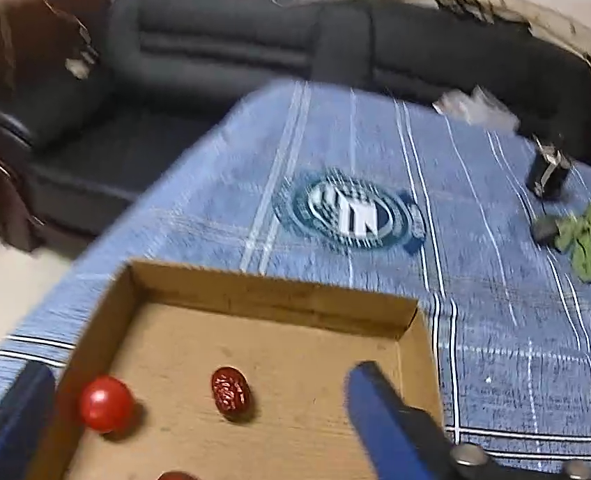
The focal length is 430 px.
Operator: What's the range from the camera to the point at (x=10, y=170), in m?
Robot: 1.121
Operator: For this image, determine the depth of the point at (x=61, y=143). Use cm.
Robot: 116.1
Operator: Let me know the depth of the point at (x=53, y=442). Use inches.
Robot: 7.1
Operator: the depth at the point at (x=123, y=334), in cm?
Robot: 26.3
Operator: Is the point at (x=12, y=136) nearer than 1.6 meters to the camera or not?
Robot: Yes
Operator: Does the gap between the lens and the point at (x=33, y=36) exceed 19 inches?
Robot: Yes
